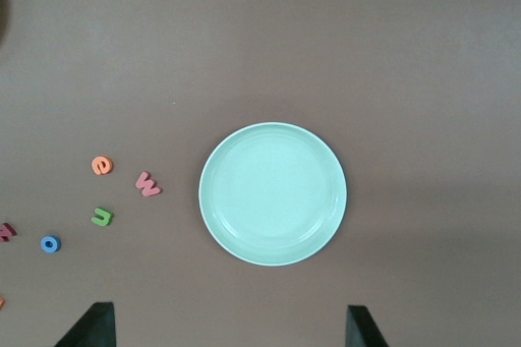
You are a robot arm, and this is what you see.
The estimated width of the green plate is 19.8 centimetres.
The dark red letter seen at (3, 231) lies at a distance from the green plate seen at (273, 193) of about 40.1 centimetres.
